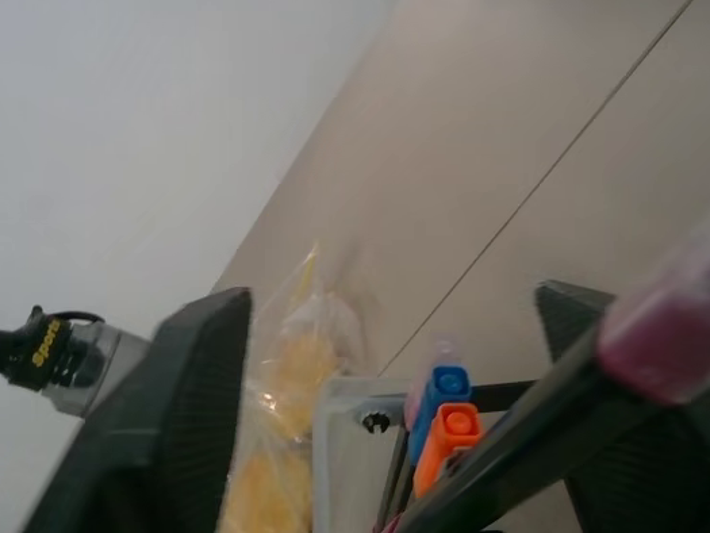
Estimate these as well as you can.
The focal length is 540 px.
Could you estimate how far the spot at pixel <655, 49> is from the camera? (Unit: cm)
approximately 23.1 centimeters
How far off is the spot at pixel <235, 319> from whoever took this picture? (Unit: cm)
approximately 9.2 centimeters
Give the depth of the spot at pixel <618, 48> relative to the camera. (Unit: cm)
approximately 25.0 centimeters
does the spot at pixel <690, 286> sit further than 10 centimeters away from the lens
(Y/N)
N
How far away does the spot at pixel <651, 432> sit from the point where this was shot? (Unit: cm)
approximately 6.6 centimeters
